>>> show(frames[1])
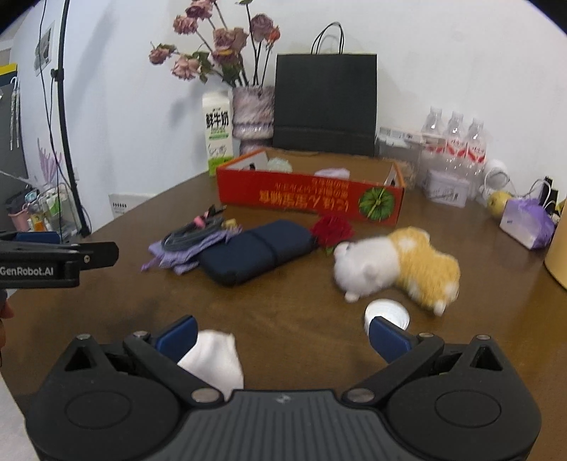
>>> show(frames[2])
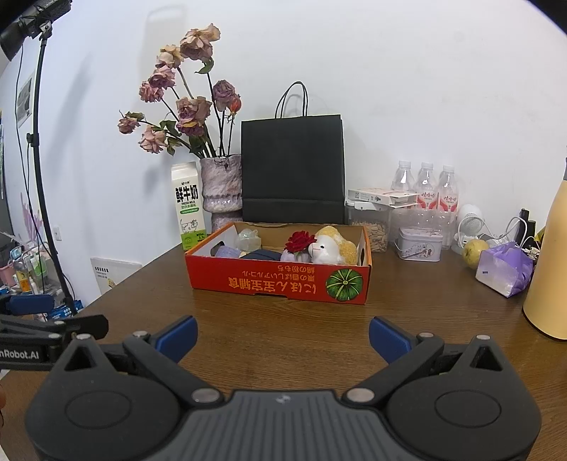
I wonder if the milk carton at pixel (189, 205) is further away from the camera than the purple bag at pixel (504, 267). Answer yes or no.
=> yes
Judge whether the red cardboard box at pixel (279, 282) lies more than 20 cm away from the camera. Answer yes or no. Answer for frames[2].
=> yes
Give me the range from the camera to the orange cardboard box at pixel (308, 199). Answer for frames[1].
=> 42.6 cm.
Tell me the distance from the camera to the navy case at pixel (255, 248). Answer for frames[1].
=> Roughly 29.5 cm from the viewpoint.
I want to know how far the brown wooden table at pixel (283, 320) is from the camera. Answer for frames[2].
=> I'd say 39.0 cm.
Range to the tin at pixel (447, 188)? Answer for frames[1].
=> It's roughly 51.0 cm from the lens.
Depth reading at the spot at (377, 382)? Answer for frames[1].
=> Maybe 6.2 cm.
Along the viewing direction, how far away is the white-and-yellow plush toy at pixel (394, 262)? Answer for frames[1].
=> About 24.6 cm.
